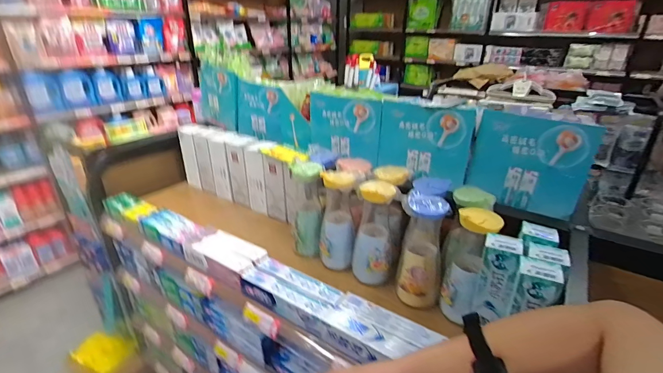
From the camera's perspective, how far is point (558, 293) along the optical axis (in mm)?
458

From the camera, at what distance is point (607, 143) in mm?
1867

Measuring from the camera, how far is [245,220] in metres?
1.08

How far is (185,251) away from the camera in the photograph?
834 mm

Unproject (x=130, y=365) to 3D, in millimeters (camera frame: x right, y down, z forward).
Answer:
(-799, 712, 1355)

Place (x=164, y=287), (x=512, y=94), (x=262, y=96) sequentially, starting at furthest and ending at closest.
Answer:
(x=512, y=94), (x=262, y=96), (x=164, y=287)

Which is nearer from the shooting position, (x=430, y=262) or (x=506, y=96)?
(x=430, y=262)

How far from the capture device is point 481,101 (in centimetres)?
256.4

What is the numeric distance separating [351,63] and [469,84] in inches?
36.10

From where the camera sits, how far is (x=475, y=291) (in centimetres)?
60.7

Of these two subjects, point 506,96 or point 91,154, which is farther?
point 506,96

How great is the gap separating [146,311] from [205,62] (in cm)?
88.2

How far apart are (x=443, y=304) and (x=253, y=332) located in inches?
16.83

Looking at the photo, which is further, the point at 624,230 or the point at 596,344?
the point at 624,230

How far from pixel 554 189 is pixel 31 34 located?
9.428 ft

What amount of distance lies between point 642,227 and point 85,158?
1.48m

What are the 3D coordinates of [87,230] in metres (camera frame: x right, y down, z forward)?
(-0.871, 0.159, 1.219)

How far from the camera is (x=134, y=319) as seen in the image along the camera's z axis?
125.5 cm

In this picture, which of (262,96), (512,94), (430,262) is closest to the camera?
(430,262)

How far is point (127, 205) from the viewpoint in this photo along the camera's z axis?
1007 millimetres

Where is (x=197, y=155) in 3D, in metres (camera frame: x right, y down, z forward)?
(-0.454, -0.106, 1.156)

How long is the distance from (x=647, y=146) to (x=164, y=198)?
2.35m

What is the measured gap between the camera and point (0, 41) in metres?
2.00
